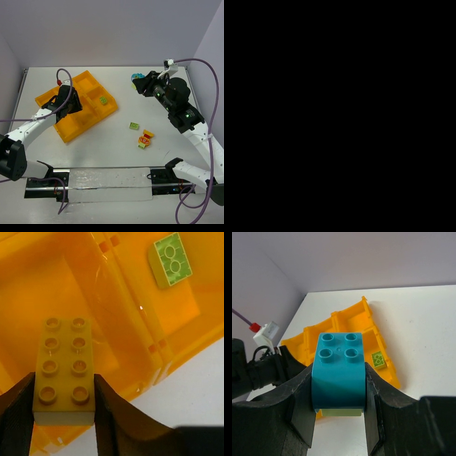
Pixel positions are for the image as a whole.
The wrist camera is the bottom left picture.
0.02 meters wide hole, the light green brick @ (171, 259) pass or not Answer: No.
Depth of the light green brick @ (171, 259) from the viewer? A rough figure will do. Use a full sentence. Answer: The distance between the camera and the light green brick @ (171, 259) comes out to 0.26 meters.
